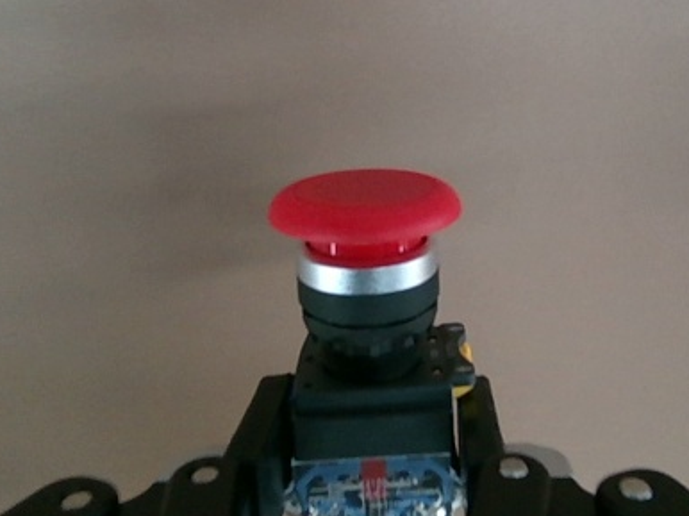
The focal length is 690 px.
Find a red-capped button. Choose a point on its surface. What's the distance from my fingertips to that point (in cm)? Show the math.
Where the fingertips would meet: pixel (374, 411), depth ≈ 16.4 cm
Red-capped button: pixel (363, 218), depth ≈ 12.7 cm
Ahead = object depth - fingertip depth = 12.7 - 16.4 = -3.7 cm
Right of the fingertips ≈ 0.0 cm
Down from the fingertips ≈ -4.9 cm
Straight-line distance = √(ahead² + right² + down²) = √((-3.7)² + 0.0² + (-4.9)²) = 6.1 cm
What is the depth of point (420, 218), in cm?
13.1
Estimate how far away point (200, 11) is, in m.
0.30
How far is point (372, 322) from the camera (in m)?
0.13
